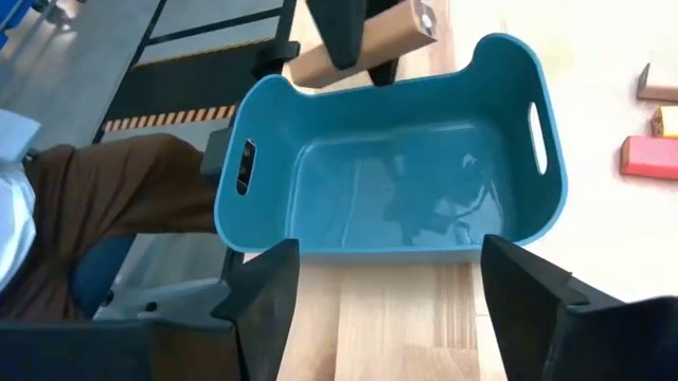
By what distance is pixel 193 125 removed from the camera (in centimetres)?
169.4

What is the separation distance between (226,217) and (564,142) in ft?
0.814

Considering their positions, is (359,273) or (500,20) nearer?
(359,273)

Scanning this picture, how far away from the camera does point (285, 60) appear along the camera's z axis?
387 mm

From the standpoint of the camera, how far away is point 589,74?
26.8 centimetres

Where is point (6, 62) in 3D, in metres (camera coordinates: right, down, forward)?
(-2.591, -1.009, 2.650)

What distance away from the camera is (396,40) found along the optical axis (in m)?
0.148

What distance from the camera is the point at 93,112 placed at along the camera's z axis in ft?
6.710

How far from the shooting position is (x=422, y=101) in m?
0.268

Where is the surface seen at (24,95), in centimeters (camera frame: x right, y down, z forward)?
(-223.9, -68.9, 241.3)

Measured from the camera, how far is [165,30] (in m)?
2.186

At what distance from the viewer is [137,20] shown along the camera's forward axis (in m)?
2.373

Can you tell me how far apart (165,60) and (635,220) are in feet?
7.639

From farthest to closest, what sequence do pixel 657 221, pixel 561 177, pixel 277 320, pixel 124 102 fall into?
1. pixel 124 102
2. pixel 657 221
3. pixel 561 177
4. pixel 277 320

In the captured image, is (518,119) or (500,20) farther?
(500,20)

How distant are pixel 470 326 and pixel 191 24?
2422mm

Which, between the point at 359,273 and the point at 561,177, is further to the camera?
the point at 359,273

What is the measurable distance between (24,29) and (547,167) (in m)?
3.789

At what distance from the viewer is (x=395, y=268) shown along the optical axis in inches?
9.89

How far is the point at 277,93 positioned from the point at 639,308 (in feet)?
0.848

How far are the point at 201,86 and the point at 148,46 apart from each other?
70.6 centimetres

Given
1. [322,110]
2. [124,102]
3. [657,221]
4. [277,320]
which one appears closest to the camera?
[277,320]

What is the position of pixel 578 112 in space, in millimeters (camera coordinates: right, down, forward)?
(181, -61, 258)
